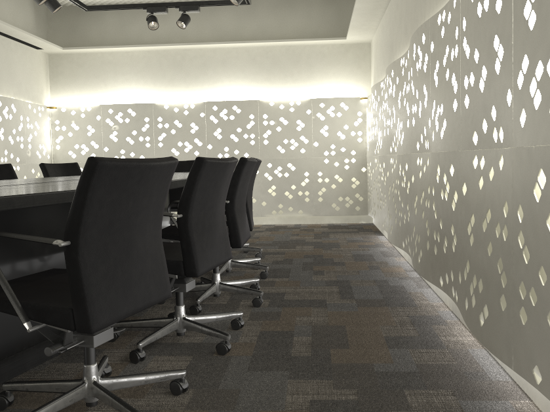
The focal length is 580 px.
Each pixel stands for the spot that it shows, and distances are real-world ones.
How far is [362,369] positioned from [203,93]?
16.6ft

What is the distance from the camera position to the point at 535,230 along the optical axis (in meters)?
1.48

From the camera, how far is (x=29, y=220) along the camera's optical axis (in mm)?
2110

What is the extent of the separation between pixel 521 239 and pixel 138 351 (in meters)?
1.38

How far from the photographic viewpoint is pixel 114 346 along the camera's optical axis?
2.36 meters

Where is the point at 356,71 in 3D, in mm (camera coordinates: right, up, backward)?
(910, 1505, -6472)

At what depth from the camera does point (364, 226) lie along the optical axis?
20.5 ft

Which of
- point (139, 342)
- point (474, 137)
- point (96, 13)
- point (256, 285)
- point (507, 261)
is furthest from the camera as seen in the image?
point (96, 13)

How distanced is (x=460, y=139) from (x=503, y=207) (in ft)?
1.80

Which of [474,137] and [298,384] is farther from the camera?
[474,137]

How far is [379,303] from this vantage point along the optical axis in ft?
9.68

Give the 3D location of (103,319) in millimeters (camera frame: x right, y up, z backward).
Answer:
(-444, -293, -1513)

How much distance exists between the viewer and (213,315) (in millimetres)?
2475

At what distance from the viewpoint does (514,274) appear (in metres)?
1.67

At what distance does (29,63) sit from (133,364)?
511 cm

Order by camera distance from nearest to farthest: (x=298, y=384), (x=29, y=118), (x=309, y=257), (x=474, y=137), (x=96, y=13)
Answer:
(x=298, y=384) < (x=474, y=137) < (x=309, y=257) < (x=29, y=118) < (x=96, y=13)

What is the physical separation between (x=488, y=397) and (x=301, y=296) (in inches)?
57.7

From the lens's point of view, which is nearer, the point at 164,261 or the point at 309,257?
the point at 164,261

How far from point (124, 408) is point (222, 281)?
60.3 inches

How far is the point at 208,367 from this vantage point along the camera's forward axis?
2.09 metres

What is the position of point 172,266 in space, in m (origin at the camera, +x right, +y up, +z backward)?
(-0.38, -0.22, -2.17)

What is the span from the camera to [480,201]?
6.67ft

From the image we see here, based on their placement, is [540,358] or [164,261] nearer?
[540,358]
